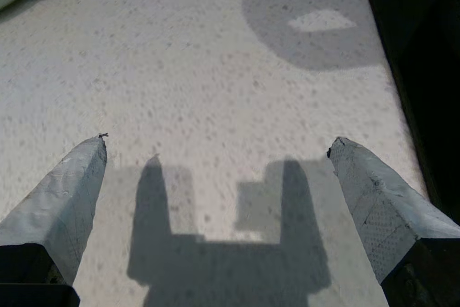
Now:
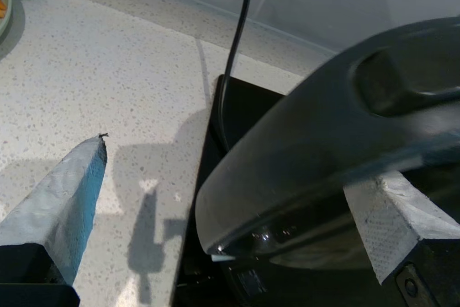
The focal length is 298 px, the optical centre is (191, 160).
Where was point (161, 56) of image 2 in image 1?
out of view
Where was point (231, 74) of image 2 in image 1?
out of view
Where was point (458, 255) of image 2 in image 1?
on the gripper
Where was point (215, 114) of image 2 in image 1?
out of view
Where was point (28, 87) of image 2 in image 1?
out of view
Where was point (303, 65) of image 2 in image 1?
out of view
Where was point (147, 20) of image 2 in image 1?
out of view
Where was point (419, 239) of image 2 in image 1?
on the gripper
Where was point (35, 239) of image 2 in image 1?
on the gripper
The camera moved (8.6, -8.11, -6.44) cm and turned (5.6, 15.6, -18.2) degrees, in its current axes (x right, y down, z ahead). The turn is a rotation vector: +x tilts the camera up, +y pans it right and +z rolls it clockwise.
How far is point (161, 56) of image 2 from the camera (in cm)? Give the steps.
Match in image 1: out of view, so can't triangulate
Depth by eye ≈ 38.2 cm
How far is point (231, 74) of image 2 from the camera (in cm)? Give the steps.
Match in image 1: out of view, so can't triangulate
Depth by eye ≈ 39.4 cm
